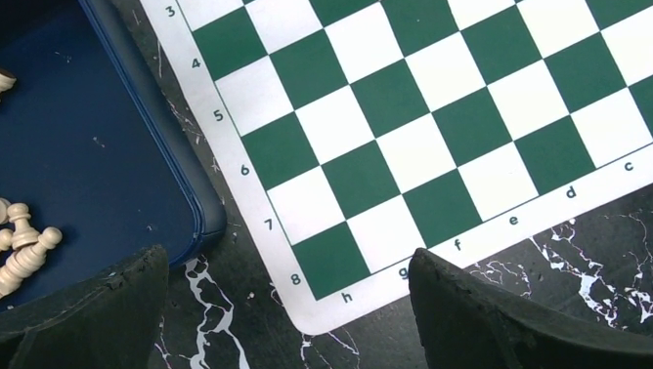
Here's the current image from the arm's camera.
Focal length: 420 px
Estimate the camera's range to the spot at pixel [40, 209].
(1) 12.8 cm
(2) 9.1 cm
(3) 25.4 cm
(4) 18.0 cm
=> (3) 25.4 cm
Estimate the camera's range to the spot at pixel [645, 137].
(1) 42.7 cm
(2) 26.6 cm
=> (2) 26.6 cm
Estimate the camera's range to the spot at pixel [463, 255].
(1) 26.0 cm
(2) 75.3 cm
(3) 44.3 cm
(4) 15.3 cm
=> (1) 26.0 cm
